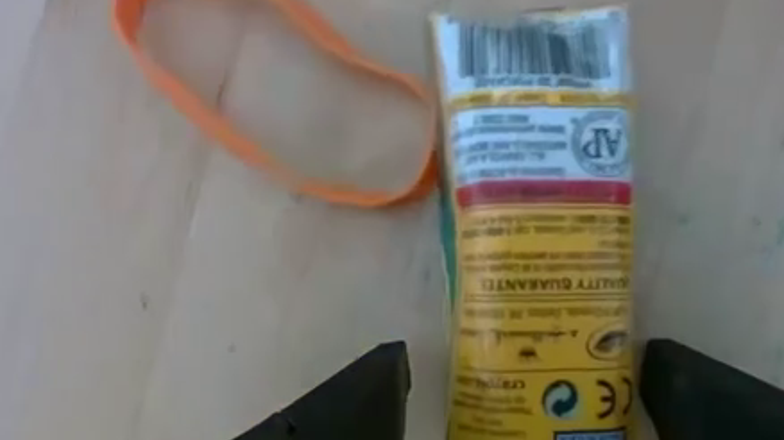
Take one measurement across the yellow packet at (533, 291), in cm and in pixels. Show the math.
Real size ~ 2.8 cm
Endpoints: (450, 293), (631, 290)
Apparent size = sqrt((631 - 450)**2 + (293 - 290)**2) = 181 px
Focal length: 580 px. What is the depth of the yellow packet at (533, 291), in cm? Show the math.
Depth = focal length * real size / apparent size = 580 * 2.8 / 181 = 9.0 cm
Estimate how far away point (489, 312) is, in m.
0.087
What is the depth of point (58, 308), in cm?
10.8
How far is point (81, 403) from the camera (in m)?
0.108
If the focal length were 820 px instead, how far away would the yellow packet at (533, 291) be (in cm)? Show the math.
Depth = focal length * real size / apparent size = 820 * 2.8 / 181 = 12.7 cm
